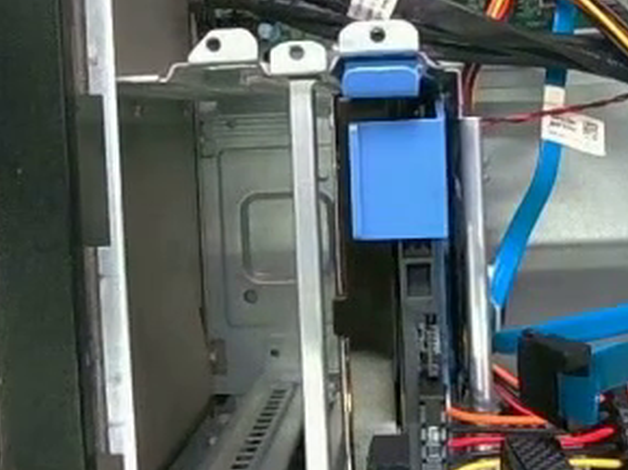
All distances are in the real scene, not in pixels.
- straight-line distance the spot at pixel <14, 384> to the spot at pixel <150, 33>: 0.130 metres
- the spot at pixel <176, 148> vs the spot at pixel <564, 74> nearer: the spot at pixel <564, 74>
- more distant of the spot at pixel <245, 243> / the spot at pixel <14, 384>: the spot at pixel <245, 243>
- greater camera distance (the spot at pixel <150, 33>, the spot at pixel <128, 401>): the spot at pixel <150, 33>
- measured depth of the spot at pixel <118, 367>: 0.192 metres
